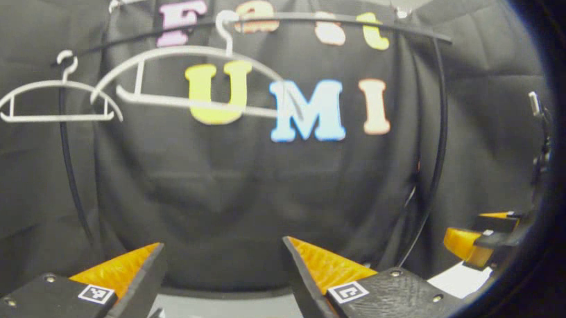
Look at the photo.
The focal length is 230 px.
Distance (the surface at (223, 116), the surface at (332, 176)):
23.4 inches.
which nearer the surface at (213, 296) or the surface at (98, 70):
The surface at (98, 70).
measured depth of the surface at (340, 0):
33.8 inches.
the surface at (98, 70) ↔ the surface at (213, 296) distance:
62.4 inches.
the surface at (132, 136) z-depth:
33.7 inches.
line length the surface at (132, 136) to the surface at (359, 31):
51.9 inches.
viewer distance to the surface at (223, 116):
36.8 inches.
